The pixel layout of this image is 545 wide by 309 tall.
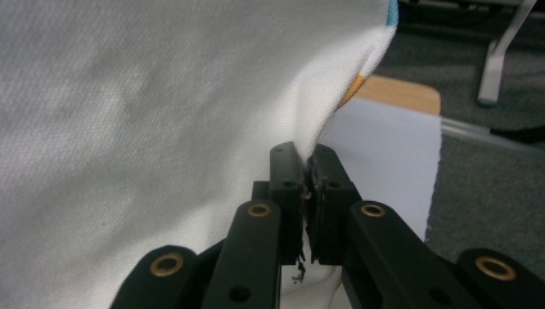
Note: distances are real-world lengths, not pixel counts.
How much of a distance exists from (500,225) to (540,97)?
0.713m

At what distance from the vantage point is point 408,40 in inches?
60.58

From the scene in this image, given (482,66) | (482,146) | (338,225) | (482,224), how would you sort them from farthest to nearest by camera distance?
(482,66) → (482,146) → (482,224) → (338,225)

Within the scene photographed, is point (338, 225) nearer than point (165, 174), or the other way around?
point (338, 225)

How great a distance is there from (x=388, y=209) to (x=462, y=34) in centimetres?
190.3

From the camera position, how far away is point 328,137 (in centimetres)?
31.2

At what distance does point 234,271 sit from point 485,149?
1279 mm

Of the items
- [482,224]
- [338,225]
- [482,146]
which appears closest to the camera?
[338,225]

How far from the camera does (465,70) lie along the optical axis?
1.339 m

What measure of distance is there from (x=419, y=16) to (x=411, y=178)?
5.913 feet

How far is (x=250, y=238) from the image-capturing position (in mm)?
62

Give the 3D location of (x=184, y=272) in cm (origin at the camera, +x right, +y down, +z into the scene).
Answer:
(-1.7, 2.3, 5.4)

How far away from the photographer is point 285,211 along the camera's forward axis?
0.261 ft

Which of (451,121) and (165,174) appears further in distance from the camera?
(451,121)

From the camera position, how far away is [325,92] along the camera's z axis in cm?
10.5

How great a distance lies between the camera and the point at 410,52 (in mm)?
1470

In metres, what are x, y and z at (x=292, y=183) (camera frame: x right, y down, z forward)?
(0.006, 0.009, 0.082)

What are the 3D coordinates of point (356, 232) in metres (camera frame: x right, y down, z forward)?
(0.021, 0.019, 0.068)

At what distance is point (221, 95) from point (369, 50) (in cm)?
6.3

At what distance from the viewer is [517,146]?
1.039 metres

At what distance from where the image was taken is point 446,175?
0.989 metres

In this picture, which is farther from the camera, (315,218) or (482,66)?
(482,66)

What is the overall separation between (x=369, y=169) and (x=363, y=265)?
0.736 feet
